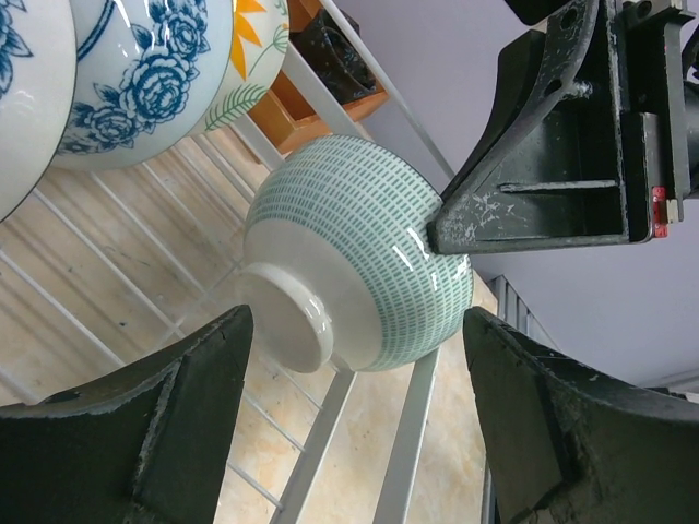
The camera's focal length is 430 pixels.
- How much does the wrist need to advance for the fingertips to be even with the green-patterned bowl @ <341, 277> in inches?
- ~0.5 in
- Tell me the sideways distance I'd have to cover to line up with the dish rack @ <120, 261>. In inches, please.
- 5.0 in to the left
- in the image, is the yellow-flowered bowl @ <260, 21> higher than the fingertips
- yes
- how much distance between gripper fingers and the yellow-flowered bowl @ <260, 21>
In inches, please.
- ~5.8 in
